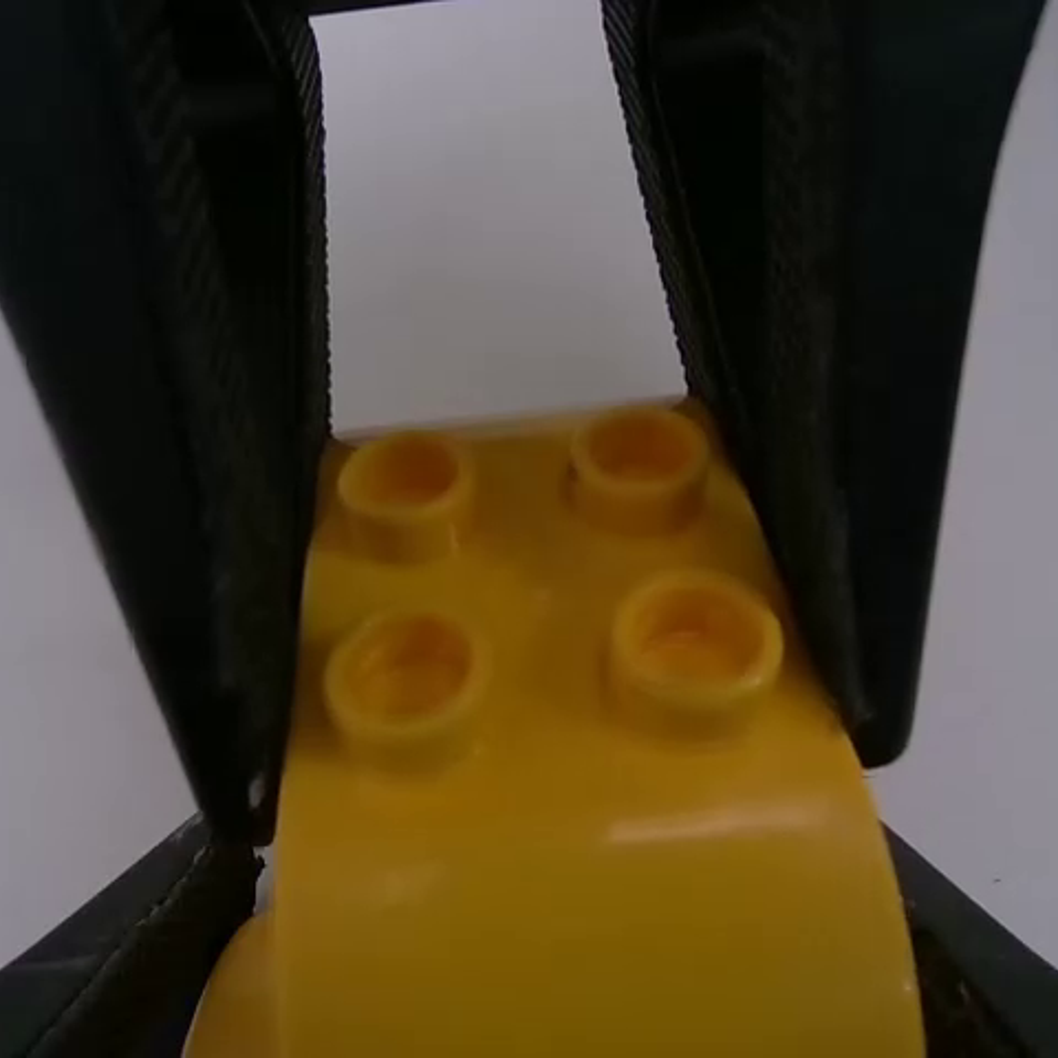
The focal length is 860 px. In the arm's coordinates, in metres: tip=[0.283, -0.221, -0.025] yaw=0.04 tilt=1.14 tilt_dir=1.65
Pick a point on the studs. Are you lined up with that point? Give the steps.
Studs: at (697, 640)
Where the gripper would land if lowered straight down: (508, 849)
Offset right in the picture ≈ 0.017 m
Offset up in the picture ≈ -0.003 m
Picture right, in the arm's axes = (cos(yaw), sin(yaw)) = (cos(0.04), sin(0.04)) = (0.999, 0.040)
Picture up, in the arm's axes = (-sin(yaw), cos(yaw)) = (-0.040, 0.999)
Move = offset right * picture right + offset up * picture up = 0.017 * (0.999, 0.040) + (-0.003) * (-0.040, 0.999) = (0.017, -0.002) m
Target = tip + move = (0.283, -0.221) + (0.017, -0.002) = (0.300, -0.223) m
Length of the move = sqrt(0.017^2 + (-0.002)^2) = 0.017 m
Lined up (within 0.02 m)? 0.017 < 0.02, so yes
